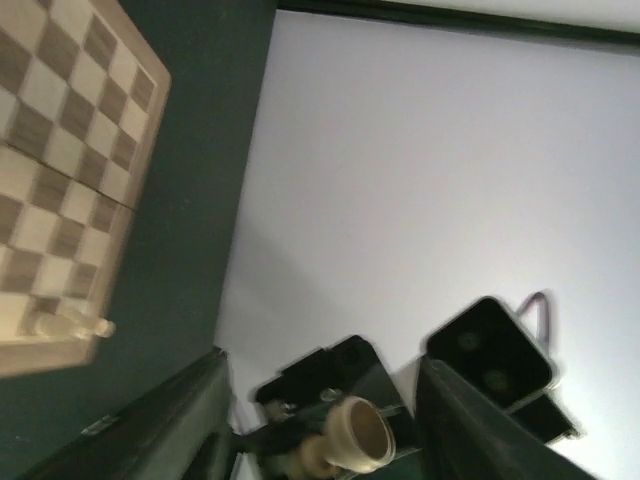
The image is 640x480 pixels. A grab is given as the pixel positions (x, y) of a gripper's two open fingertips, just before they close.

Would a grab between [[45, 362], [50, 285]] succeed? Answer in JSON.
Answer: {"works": true}

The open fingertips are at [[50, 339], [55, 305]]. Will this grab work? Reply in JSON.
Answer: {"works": true}

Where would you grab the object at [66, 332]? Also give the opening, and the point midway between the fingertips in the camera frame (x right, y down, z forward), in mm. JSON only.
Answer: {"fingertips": [[47, 346], [52, 300]], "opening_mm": 36, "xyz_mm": [-199, 60, 284]}

